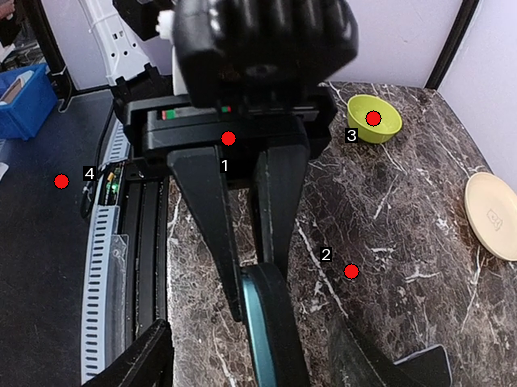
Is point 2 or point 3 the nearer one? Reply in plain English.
Point 2 is in front.
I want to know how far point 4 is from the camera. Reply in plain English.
About 428 mm from the camera.
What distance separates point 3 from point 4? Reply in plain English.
That's roughly 621 mm.
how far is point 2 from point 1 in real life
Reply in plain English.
Roughly 325 mm.
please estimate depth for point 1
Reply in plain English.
About 108 mm from the camera.
